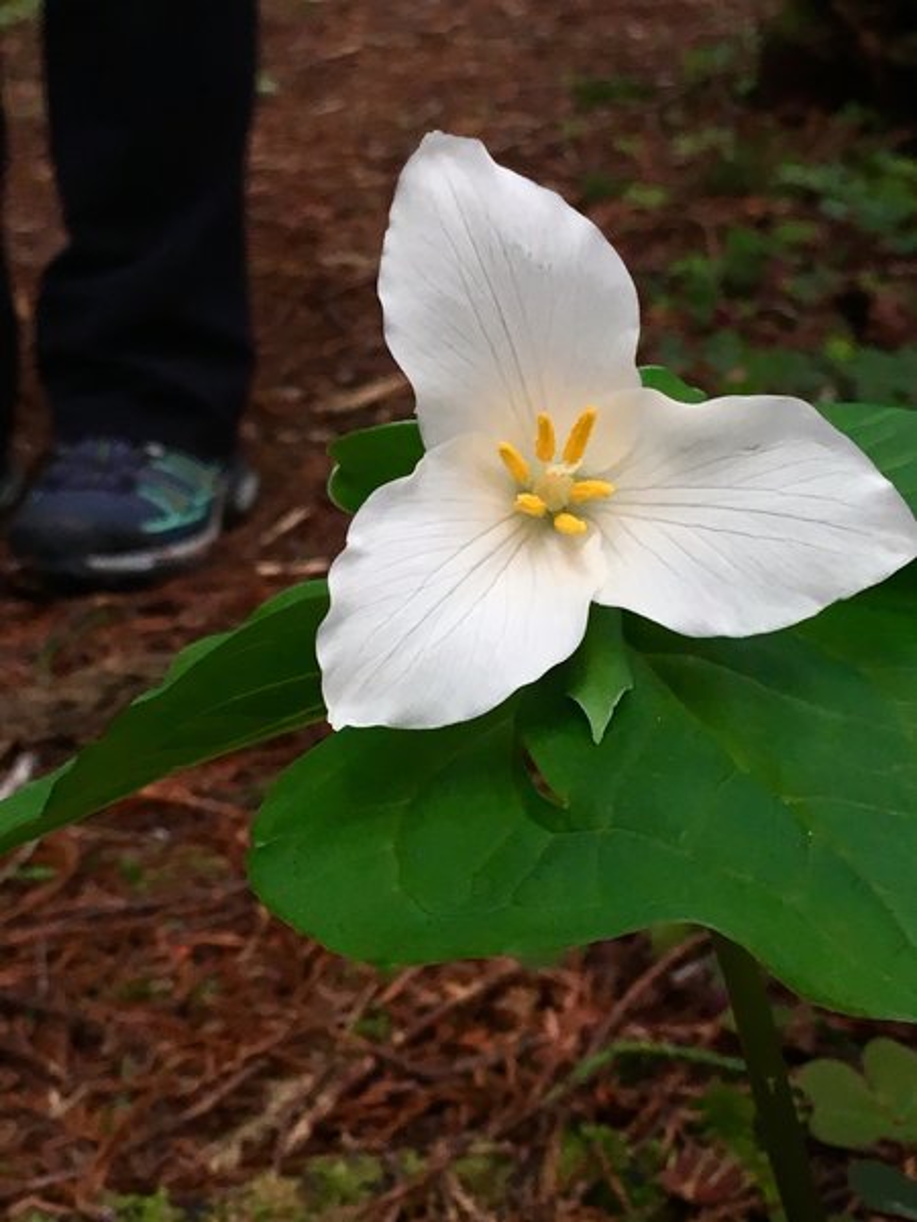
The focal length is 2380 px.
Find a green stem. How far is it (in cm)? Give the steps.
Location: (769, 1082)
Edge pixels: (720, 933), (805, 1220)
Apparent size = √((805 - 720)² + (1220 - 933)²) = 299 px
True size ≈ 4.6 cm
Depth = focal length × true size / apparent size = 2380 × 4.6 / 299 = 36.6 cm
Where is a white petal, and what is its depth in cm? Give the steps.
Location: (502, 296)
Edge pixels: (420, 145), (567, 426)
Apparent size = √((567 - 420)² + (426 - 145)²) = 317 px
True size ≈ 4.4 cm
Depth = focal length × true size / apparent size = 2380 × 4.4 / 317 = 33.0 cm
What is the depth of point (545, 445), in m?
0.336
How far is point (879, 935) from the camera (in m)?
0.306
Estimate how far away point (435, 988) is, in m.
0.515
